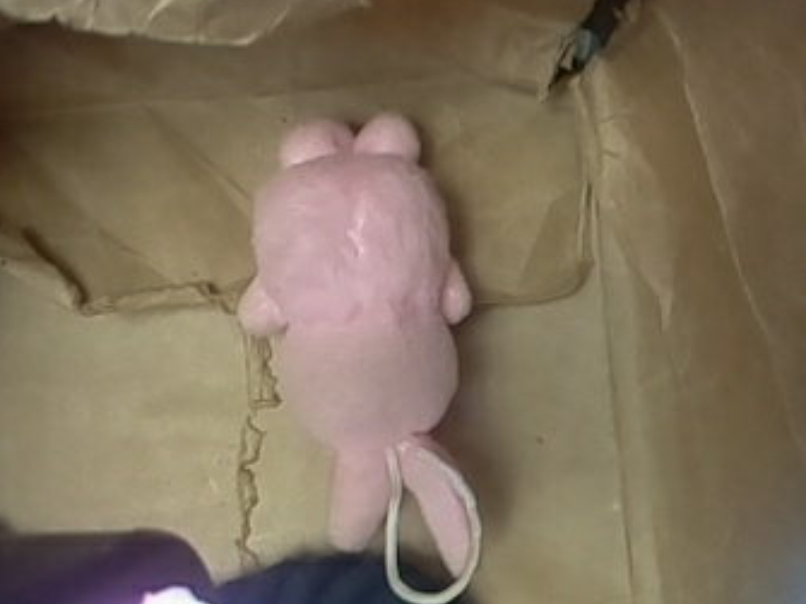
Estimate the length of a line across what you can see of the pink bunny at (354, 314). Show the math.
Real size ~ 9.3 cm
Edges: (354, 131), (354, 549)
Size in the image = 549 - 131 = 418 px
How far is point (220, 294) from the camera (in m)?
0.183
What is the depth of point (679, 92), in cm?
14.7
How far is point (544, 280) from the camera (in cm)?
19.4
